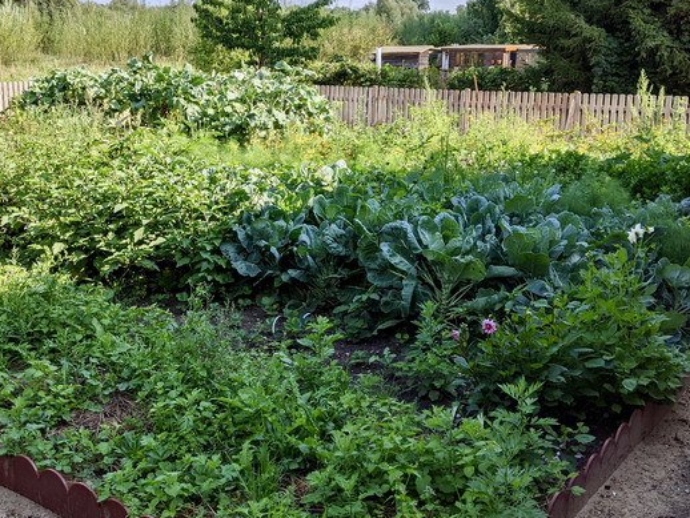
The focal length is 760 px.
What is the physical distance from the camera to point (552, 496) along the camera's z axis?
2.78 m

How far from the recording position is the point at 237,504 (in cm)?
273

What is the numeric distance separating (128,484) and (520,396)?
1.50m

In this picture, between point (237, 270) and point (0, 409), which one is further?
point (237, 270)

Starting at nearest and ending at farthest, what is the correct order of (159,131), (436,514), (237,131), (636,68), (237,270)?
1. (436,514)
2. (237,270)
3. (159,131)
4. (237,131)
5. (636,68)

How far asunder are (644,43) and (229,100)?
1136cm

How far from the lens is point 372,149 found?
7.77m

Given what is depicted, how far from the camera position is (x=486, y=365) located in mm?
3223

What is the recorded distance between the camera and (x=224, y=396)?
3267 millimetres

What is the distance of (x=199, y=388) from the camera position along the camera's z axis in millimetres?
3383

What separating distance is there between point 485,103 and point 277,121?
17.2 ft

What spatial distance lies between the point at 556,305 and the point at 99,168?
3668 millimetres

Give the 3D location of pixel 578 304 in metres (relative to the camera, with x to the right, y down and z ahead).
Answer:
(1.01, 0.19, 3.36)

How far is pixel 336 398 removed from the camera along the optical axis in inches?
127

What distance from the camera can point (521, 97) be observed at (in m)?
13.4

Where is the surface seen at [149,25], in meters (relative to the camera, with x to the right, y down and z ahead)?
(-6.60, -7.88, 25.02)

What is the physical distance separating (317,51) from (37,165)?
15322 mm

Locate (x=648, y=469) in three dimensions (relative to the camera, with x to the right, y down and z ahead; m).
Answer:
(1.30, 0.90, 3.38)

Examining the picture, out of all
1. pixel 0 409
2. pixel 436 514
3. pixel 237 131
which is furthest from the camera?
pixel 237 131

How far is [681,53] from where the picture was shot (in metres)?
16.9

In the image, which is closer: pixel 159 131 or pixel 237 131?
pixel 159 131

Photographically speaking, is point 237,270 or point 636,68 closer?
point 237,270

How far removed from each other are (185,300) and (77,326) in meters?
0.91
